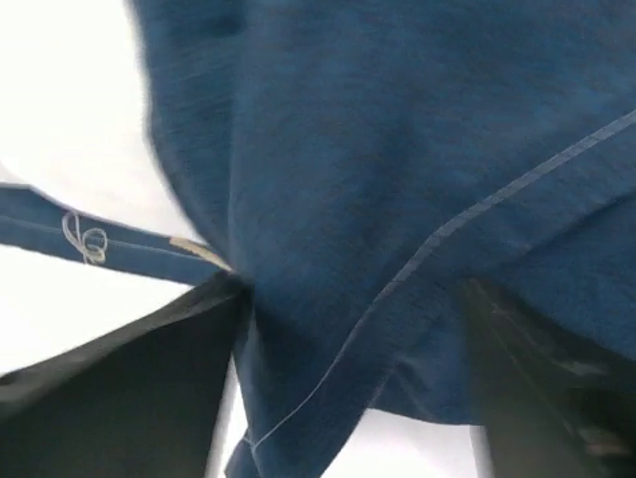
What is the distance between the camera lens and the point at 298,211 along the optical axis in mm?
126

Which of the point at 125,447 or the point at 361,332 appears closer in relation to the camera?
the point at 125,447

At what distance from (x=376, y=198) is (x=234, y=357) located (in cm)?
5.8

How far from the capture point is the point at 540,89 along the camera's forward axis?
0.119 metres

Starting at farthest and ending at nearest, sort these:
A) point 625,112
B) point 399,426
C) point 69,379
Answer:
point 399,426
point 625,112
point 69,379

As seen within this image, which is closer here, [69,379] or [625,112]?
[69,379]

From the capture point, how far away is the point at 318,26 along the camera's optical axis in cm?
11.6

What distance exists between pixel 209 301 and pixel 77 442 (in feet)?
0.175

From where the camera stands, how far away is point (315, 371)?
13.8 centimetres

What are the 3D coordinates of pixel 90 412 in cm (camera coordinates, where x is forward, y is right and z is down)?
(7.3, -3.0, 2.3)

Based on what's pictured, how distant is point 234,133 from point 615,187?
0.095 m

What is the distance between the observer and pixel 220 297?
126 millimetres

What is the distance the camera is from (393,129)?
122mm

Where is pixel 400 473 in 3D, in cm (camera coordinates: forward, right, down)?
(28.4, 4.5, 12.6)

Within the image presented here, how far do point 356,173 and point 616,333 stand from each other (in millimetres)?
93

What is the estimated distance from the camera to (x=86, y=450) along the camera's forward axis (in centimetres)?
7.2

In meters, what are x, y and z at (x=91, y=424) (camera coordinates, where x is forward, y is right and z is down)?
(0.073, -0.030, 0.025)

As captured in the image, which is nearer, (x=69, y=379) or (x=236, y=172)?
(x=69, y=379)

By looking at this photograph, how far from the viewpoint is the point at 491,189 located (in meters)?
0.126

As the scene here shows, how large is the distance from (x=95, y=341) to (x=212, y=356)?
35 millimetres

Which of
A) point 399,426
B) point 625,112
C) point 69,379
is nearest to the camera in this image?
point 69,379

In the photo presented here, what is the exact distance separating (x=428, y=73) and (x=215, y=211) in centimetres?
6.3

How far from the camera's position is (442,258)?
5.25 inches
